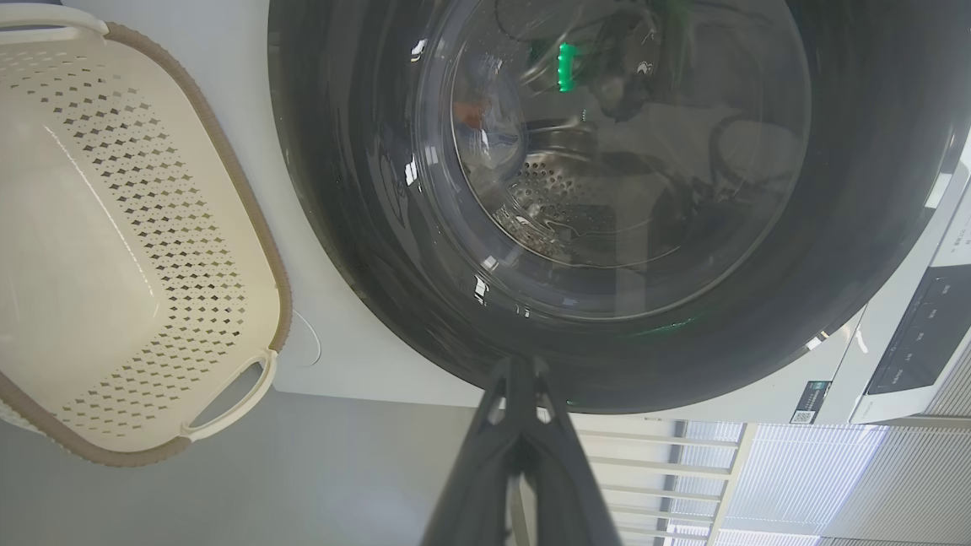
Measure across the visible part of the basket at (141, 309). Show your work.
Real span ≈ 31.6 cm
Edges: (141, 36), (141, 464)
Span in the image = 464 − 36 = 428 px
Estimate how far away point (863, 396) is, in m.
0.41
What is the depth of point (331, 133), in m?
0.31
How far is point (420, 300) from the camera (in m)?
0.37
